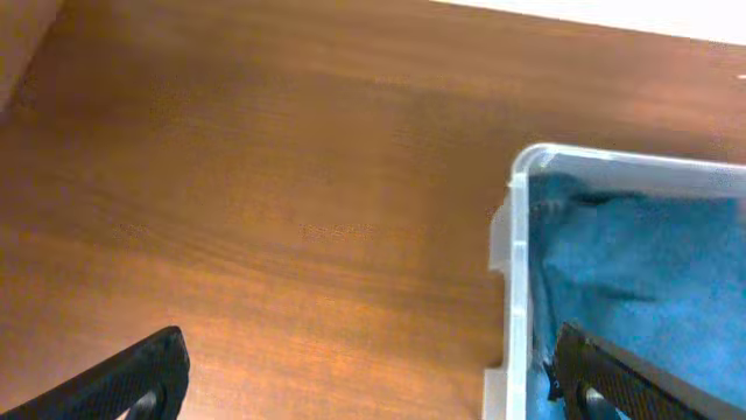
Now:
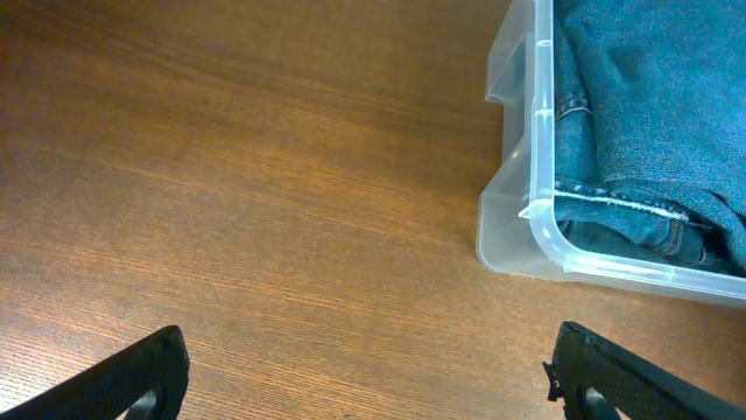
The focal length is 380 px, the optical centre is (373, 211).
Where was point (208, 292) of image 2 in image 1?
out of view
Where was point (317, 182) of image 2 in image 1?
[341, 365]
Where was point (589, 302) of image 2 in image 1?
out of view
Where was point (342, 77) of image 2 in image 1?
[358, 259]
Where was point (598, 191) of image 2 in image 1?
out of view
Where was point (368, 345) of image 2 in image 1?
out of view
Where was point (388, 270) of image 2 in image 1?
out of view
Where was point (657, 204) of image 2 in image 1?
out of view
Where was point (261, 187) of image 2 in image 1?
[295, 373]
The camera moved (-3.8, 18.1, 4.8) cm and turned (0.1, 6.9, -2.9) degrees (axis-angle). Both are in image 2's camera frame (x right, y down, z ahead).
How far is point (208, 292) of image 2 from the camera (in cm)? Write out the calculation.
In image 1: out of view, so can't triangulate
Depth by eye ≈ 29.4 cm
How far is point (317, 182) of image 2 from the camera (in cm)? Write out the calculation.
In image 1: (341, 365)
Lens distortion: small
Corrected for the turn = (341, 365) rotated by (-0.1, -6.9, 2.9) degrees = (286, 366)
Disparity in y = 366 - 182 = 184 px
Pixels from centre = 366 - 211 = 155 px
Depth = (focal length * move down - pixels from centre * move ahead) / disparity = (380 * 18.1 - 155 * 4.8) / 184 = (6878 - 744) / 184 = 6134 / 184 = 33.3 cm
